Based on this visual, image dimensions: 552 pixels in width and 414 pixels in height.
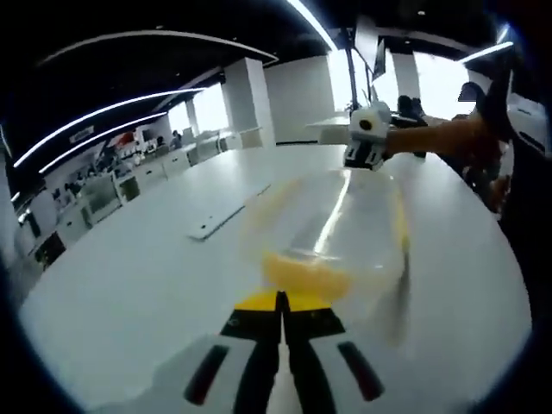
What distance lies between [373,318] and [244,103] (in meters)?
4.76

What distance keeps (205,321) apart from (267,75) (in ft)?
19.29

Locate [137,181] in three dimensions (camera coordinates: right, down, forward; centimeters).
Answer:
(-163.7, -28.3, 161.7)

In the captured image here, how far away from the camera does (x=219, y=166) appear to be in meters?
0.77

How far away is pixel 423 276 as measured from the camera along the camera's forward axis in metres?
0.15

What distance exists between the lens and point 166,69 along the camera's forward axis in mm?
2574

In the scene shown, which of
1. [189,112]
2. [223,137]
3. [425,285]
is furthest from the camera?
[189,112]

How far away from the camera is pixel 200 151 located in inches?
91.55

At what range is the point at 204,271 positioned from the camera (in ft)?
0.74

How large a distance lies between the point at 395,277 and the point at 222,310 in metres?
0.20

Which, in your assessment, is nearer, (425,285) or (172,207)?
(425,285)

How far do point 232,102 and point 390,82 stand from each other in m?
4.16

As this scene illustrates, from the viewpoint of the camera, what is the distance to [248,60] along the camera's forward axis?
11.198ft

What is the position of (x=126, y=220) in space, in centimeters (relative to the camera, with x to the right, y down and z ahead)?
(-48.9, 4.6, 42.7)

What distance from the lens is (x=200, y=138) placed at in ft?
7.46

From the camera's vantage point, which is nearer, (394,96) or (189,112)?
(394,96)

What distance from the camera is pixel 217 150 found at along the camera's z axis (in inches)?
101.37
